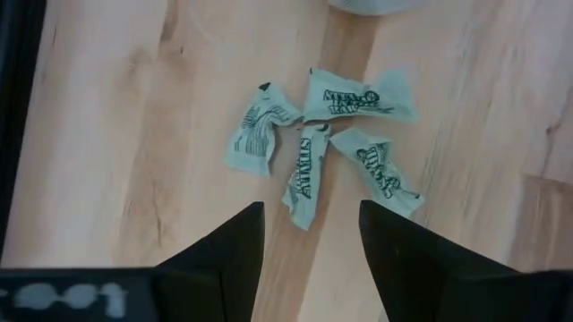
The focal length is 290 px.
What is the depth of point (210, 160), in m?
0.176
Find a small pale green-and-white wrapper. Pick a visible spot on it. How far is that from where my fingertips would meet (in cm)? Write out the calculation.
Where the fingertips would meet: pixel (315, 214), depth ≈ 11.0 cm
Small pale green-and-white wrapper: pixel (271, 111), depth ≈ 16.1 cm
Forward = object depth - fingertip depth = 16.1 - 11.0 = 5.1 cm
Right of the fingertips ≈ -1.9 cm
Down from the fingertips ≈ -4.8 cm
Straight-line distance = sqrt(forward^2 + right^2 + down^2) = sqrt(5.1^2 + (-1.9)^2 + (-4.8)^2) = 7.3 cm
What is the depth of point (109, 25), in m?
0.187
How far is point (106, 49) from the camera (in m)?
0.188
